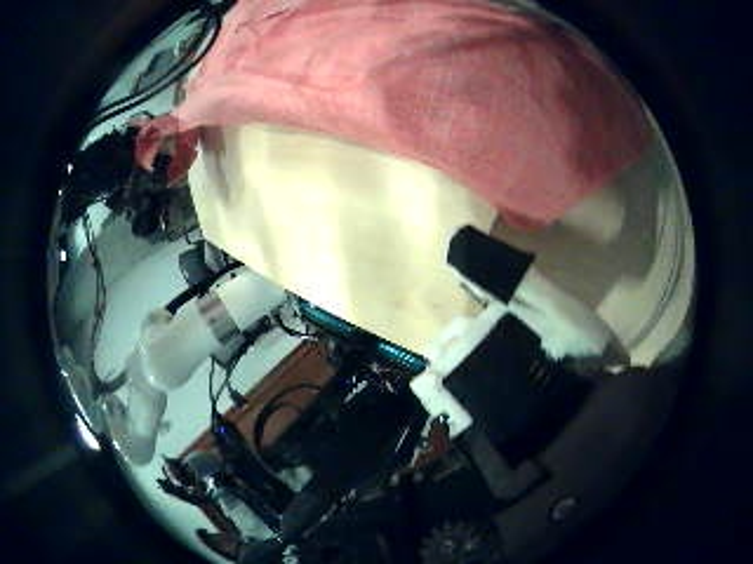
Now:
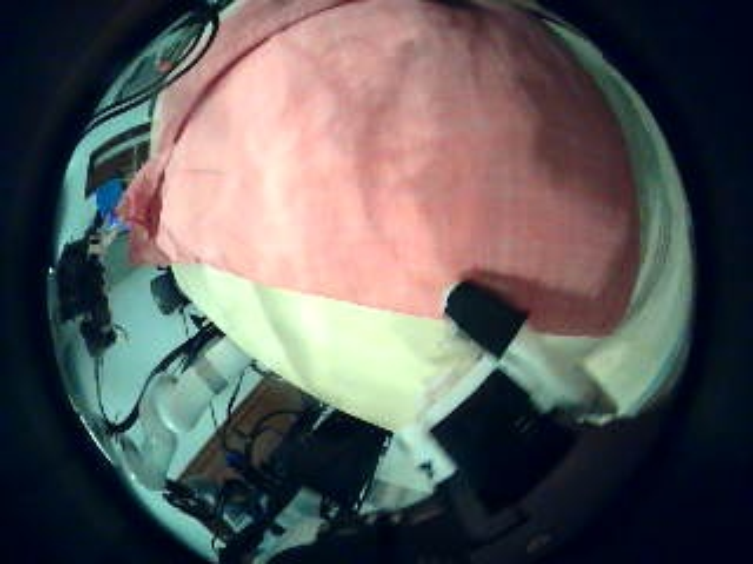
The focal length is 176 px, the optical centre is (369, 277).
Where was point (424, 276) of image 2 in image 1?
moved
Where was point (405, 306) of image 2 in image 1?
moved
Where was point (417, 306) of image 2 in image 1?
moved
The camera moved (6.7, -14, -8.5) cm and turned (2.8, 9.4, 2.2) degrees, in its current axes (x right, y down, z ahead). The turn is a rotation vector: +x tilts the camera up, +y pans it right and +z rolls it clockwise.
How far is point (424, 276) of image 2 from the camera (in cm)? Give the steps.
Match in image 1: it moved, so can't triangulate
Depth by eye ≈ 7.2 cm
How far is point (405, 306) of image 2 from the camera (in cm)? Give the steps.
Match in image 1: it moved, so can't triangulate
Depth by eye ≈ 8.2 cm
